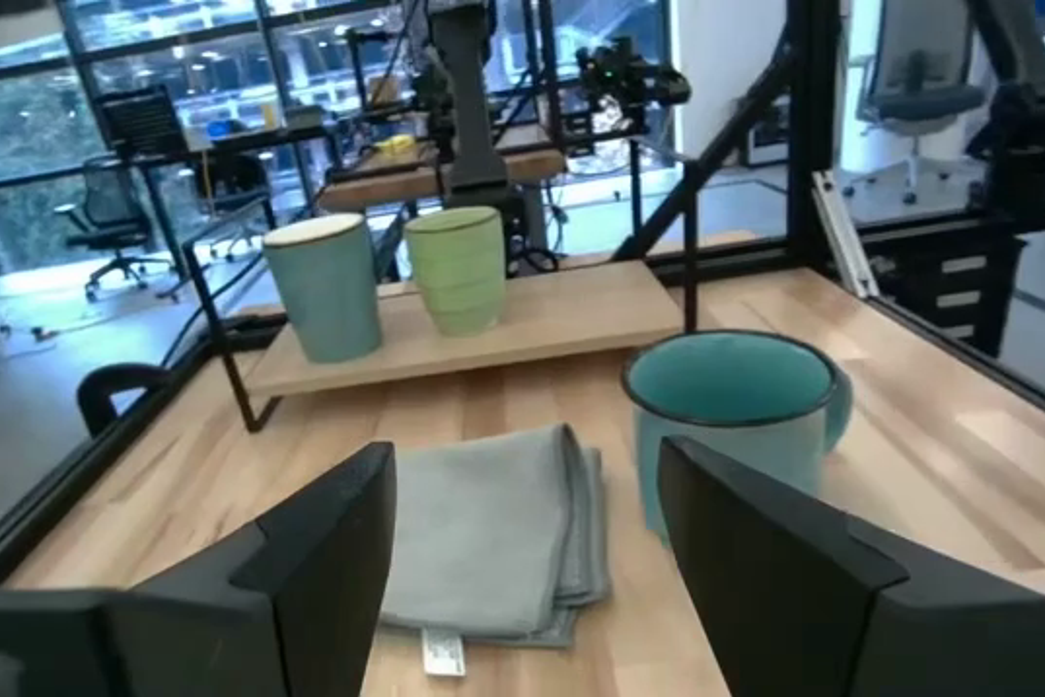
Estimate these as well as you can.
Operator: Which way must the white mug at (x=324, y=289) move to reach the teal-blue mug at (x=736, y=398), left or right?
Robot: Right.
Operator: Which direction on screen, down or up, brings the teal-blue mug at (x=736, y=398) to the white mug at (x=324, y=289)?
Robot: Up.
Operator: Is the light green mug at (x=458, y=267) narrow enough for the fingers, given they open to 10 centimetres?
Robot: Yes.
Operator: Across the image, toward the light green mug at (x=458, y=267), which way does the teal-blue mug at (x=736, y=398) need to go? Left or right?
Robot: Left.
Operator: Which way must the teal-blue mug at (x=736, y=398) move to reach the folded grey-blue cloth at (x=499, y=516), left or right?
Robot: Left.
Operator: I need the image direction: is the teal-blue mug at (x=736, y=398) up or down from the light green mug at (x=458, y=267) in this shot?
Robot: Down.
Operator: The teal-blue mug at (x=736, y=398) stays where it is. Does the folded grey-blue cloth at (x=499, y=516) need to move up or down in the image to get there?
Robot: Up.
